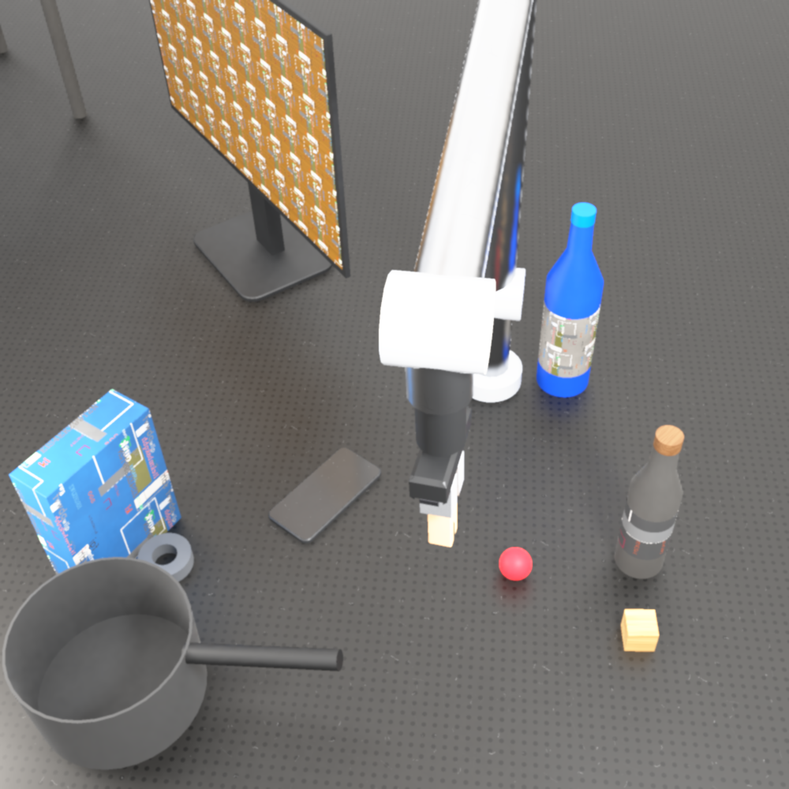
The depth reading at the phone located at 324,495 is 1.32 m.
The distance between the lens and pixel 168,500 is 1.27 m.
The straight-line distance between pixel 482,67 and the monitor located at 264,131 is 0.63 m.
